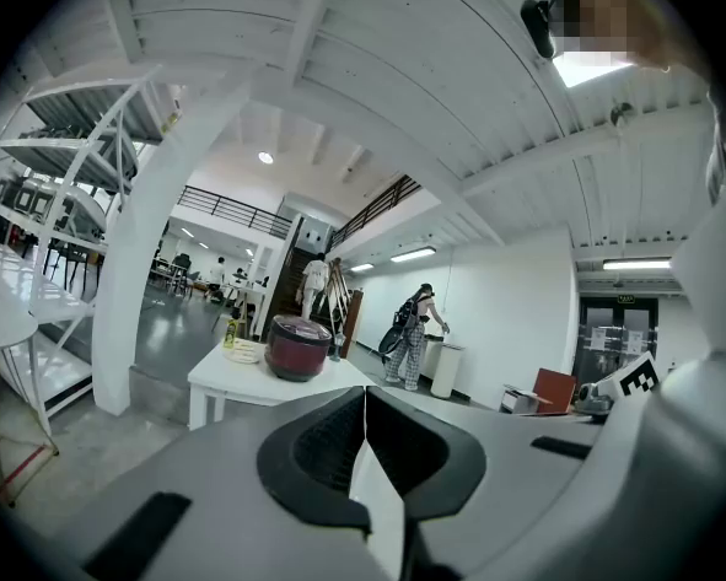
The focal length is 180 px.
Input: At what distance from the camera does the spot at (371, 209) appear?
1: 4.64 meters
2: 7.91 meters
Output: 1
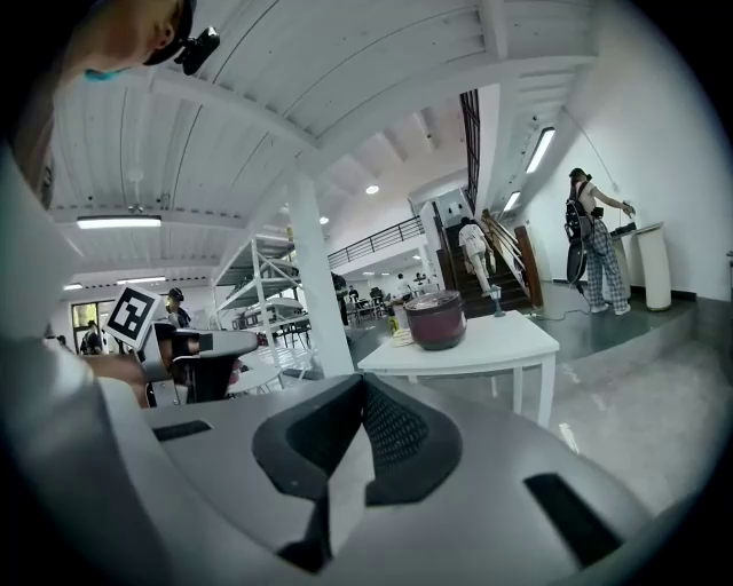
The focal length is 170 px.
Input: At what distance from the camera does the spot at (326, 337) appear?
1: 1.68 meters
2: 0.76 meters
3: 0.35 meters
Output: 1
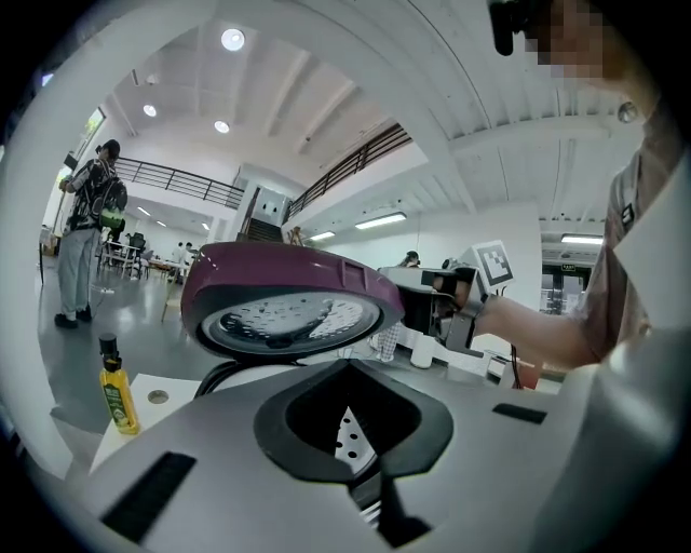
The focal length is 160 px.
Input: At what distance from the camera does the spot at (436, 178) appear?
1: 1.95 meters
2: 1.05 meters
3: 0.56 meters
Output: 1
